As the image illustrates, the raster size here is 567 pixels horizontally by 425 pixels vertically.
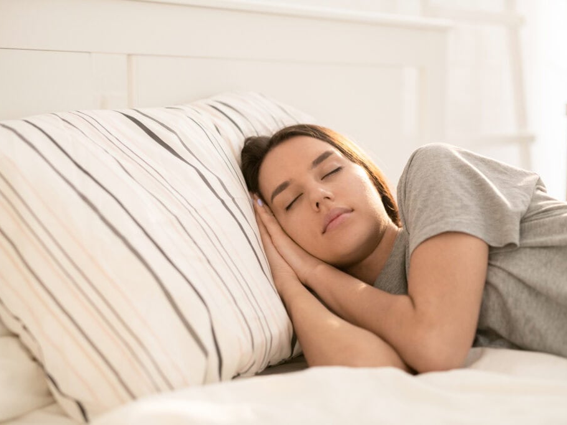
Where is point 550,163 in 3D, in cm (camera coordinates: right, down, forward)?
(139, -26, 339)

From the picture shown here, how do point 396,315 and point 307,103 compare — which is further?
point 307,103

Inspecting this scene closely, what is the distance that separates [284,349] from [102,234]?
14.6 inches

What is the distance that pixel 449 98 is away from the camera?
2.76 meters

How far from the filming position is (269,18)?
1.68 m

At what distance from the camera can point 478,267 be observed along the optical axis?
1001 mm

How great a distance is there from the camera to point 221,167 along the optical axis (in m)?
1.21

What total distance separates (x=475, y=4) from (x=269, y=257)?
206 cm

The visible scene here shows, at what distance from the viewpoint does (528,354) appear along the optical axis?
99 centimetres

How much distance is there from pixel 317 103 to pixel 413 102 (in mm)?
485

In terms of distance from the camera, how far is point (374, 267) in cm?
129

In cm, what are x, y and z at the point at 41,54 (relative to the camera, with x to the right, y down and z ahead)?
(-48, -31, 130)

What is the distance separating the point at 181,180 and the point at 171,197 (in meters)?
0.06

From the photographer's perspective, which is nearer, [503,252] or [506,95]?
[503,252]

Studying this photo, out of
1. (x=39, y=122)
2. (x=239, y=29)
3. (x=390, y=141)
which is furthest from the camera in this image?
(x=390, y=141)

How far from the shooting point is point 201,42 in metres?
1.56

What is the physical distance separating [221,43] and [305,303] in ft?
2.48

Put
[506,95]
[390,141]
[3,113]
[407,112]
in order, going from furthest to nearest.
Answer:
[506,95]
[407,112]
[390,141]
[3,113]

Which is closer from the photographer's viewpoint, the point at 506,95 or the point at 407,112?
the point at 407,112

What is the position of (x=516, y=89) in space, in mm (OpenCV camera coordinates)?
(1091, -576, 3045)

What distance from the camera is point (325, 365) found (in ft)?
3.33

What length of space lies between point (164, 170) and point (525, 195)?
2.03 feet

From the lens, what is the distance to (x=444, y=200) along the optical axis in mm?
1045
